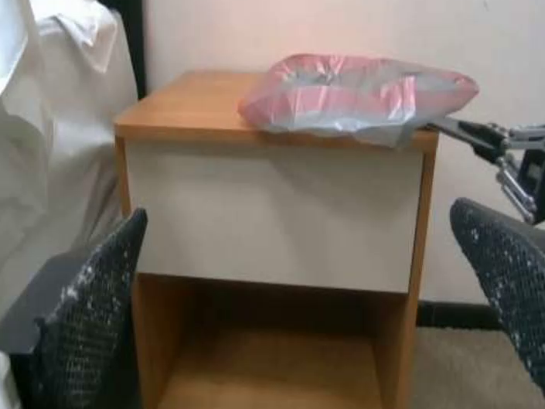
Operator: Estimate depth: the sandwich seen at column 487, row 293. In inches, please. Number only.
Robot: No sandwich in this image.
